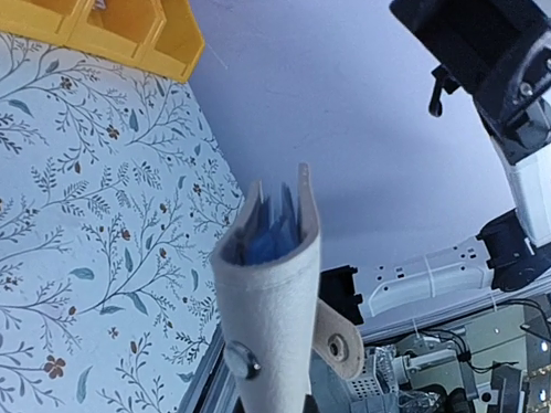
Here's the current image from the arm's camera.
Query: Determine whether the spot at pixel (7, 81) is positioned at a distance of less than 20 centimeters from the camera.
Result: nope
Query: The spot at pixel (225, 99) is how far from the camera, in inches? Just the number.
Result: 26.6
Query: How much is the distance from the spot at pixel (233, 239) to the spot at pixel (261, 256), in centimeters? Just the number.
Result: 0.6
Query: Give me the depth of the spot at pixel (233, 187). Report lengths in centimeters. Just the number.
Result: 63.9
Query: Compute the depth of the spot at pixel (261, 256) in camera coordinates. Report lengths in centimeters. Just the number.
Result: 6.3
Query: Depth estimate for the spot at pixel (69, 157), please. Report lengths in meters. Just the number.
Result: 0.303
